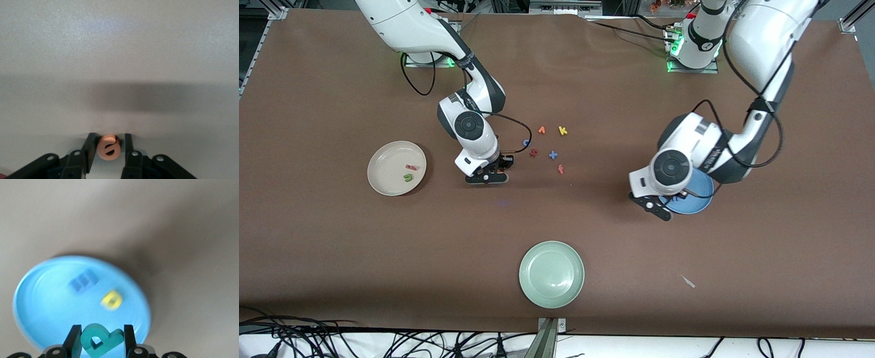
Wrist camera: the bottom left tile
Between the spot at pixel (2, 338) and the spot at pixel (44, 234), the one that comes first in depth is the spot at pixel (44, 234).
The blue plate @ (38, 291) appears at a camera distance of 281 mm.
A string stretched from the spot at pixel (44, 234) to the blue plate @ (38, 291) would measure 87 mm.
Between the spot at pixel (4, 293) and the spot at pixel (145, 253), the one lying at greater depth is the spot at pixel (4, 293).
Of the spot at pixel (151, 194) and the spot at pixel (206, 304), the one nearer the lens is the spot at pixel (151, 194).
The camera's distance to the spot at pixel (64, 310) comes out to 298 mm.
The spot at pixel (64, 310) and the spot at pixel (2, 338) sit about 150 mm from each other.
